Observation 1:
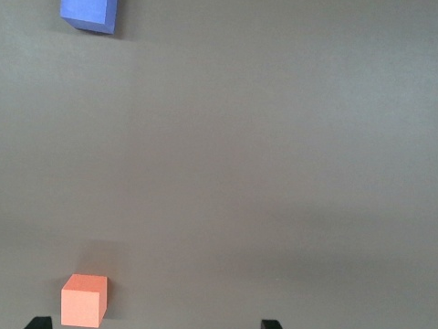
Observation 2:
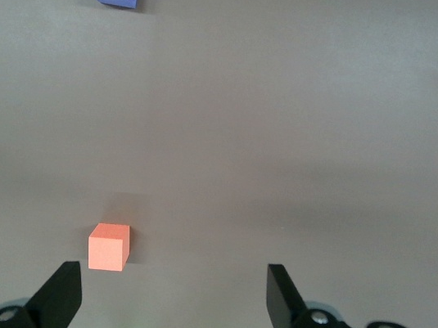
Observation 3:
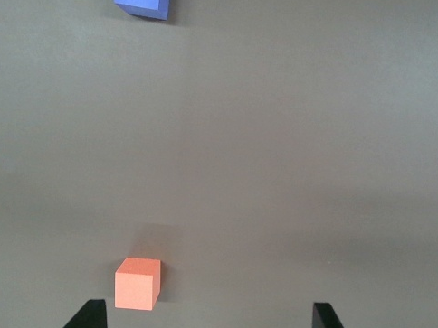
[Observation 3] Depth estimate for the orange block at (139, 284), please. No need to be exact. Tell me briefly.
559 mm from the camera.
